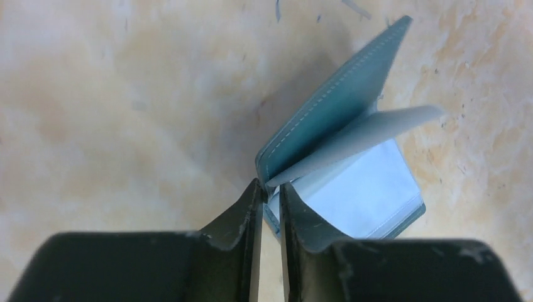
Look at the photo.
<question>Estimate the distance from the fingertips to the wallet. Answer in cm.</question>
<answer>about 3.8 cm</answer>
